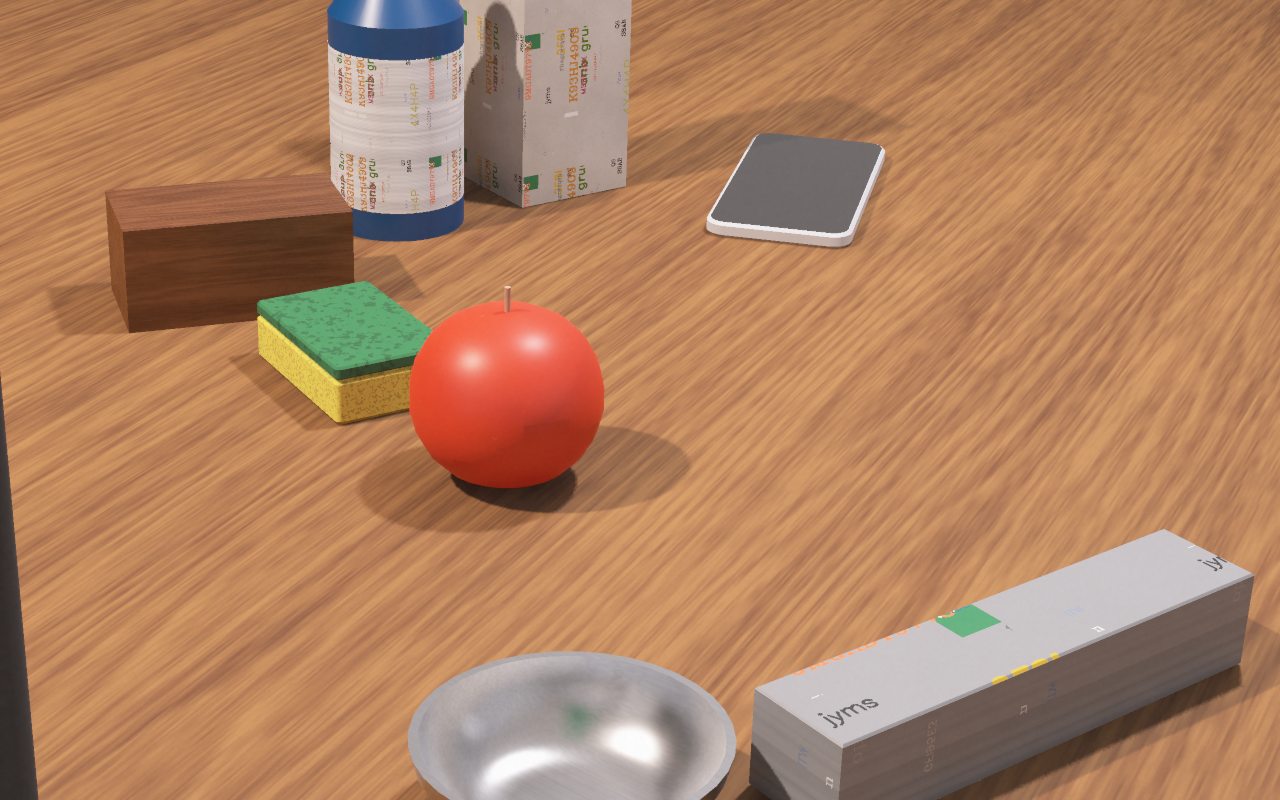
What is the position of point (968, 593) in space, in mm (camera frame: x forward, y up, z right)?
(868, -72, 122)

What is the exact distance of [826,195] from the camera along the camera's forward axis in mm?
1244

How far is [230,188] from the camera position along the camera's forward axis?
3.614 feet

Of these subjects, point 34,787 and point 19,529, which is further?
point 19,529

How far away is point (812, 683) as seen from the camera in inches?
28.96

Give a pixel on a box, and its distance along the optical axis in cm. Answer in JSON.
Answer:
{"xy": [1001, 676], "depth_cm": 74.3}

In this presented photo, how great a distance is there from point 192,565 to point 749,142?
57.2 cm

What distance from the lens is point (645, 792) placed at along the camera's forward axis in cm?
73.5

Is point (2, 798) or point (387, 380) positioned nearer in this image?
point (2, 798)

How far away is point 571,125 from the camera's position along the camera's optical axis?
4.044 feet

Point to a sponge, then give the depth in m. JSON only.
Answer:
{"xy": [343, 348], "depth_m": 0.990}

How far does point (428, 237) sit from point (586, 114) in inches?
4.55

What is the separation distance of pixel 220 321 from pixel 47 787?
0.378 meters

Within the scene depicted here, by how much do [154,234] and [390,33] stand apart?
167 millimetres

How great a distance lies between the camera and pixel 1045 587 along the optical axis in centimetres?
79.8

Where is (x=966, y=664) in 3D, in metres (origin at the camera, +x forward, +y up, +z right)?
(0.749, -0.085, 0.105)

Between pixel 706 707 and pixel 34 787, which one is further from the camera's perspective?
pixel 706 707

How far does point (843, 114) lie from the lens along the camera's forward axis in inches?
55.24

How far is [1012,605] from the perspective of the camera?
0.785 meters
